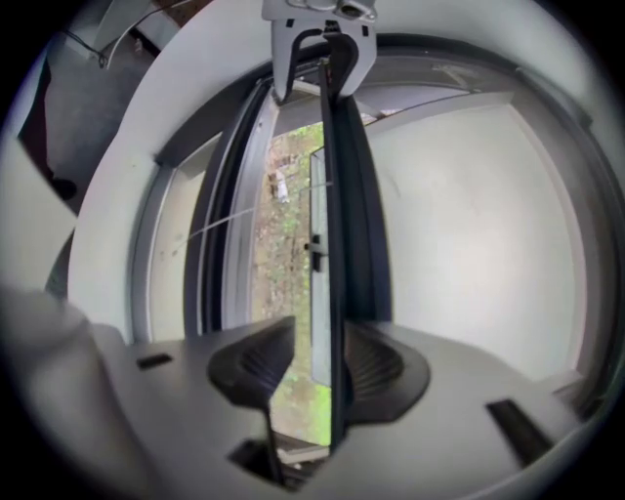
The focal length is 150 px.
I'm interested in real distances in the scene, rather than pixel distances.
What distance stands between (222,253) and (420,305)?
39.6 cm

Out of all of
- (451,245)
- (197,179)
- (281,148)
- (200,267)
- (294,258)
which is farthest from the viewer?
(281,148)

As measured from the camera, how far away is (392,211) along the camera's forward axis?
0.355m

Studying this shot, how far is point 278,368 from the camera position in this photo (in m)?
0.075

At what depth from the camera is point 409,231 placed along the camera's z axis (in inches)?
12.67

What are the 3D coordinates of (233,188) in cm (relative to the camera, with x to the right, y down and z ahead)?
(-12.1, -8.5, 19.2)

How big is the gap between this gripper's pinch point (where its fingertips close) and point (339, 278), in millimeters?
38

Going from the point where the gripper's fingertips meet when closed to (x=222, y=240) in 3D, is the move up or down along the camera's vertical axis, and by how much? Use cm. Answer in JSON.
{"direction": "up", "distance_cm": 6.1}

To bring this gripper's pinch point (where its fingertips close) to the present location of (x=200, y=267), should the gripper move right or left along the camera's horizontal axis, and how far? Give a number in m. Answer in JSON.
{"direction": "left", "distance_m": 0.137}

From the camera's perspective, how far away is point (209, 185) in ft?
0.624

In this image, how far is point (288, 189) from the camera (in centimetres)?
184.3

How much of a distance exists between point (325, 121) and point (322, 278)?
14.81 inches

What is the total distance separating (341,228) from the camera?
11.9 cm

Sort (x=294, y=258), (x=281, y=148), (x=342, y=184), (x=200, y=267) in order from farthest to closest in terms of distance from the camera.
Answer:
(x=281, y=148)
(x=294, y=258)
(x=200, y=267)
(x=342, y=184)

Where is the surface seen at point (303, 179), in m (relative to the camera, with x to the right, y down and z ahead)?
(-0.167, -0.872, 1.794)

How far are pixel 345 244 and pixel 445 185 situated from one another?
365 mm

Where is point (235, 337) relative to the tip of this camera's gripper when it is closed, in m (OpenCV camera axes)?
(-0.032, -0.009, -0.048)

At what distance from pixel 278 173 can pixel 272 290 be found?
148.9 cm

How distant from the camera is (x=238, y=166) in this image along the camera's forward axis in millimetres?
200

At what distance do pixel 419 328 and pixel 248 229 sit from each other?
1.412 feet

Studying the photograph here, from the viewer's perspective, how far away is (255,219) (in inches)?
11.42

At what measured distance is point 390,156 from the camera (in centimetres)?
37.5

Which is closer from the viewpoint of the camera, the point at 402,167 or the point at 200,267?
the point at 200,267

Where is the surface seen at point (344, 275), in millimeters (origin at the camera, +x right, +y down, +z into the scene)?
(22, 23, 112)

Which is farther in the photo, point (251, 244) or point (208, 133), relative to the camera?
point (208, 133)

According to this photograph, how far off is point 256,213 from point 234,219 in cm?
10.4

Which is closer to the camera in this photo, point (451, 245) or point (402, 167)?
point (451, 245)
